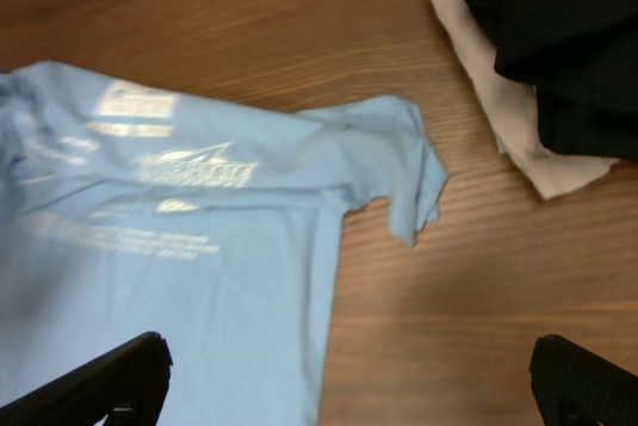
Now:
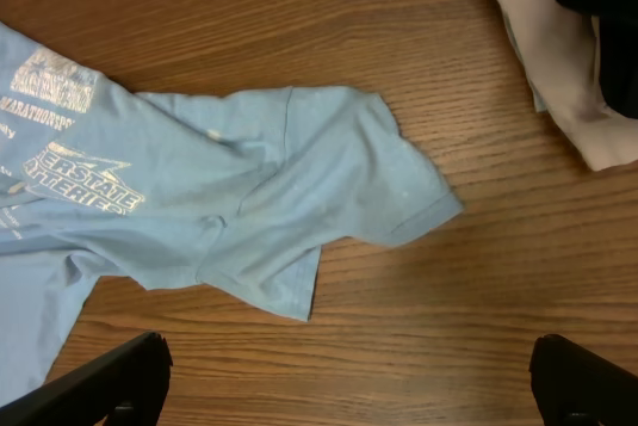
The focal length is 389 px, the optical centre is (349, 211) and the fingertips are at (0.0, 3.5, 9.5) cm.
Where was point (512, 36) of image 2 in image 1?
[477, 95]
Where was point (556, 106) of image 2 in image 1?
[513, 148]
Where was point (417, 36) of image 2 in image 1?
[406, 93]
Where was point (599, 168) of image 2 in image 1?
[548, 197]
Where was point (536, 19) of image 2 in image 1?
[493, 83]
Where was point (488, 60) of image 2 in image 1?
[461, 113]
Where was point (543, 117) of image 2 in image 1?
[504, 157]
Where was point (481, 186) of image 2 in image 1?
[458, 213]
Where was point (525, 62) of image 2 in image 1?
[488, 114]
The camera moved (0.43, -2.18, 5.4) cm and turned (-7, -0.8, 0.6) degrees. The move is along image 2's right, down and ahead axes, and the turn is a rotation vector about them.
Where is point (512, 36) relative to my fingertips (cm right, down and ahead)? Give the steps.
Match in image 1: (477, 95)
Lens distortion: small
With the camera's turn undone = (477, 95) rotated by (7, 0.8, -0.6) degrees = (488, 39)
Parallax in x = 488 - 512 = -24 px
Pixels from centre = 488 - 349 = 139 px
Depth = (focal length * move right - pixels from centre * move ahead) / parallax = (389 * 0.43 - 139 * 5.4) / (-24) = (167.27 - 750.6) / (-24) = -583.33 / (-24) = 24.3 cm
Right of the camera ~ 10.3 cm
Down from the camera ~ -11.1 cm
Offset = (right, down, depth) - fingertips = (10.3, -11.1, 24.3) - (0.0, 3.5, 9.5) = (10.3, -14.6, 14.8) cm
Between the fingers? no
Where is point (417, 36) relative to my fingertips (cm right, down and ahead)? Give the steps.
Match in image 1: (406, 93)
Lens distortion: small
With the camera's turn undone = (406, 93) rotated by (7, 0.8, -0.6) degrees = (413, 38)
Parallax in x = 413 - 417 = -4 px, too small to triangulate
Estimated depth ~ 27.5 cm
Right of the camera ~ 4.9 cm
Down from the camera ~ -12.5 cm
Offset = (right, down, depth) - fingertips = (4.9, -12.5, 27.5) - (0.0, 3.5, 9.5) = (4.9, -16.0, 18.0) cm
Between the fingers? no
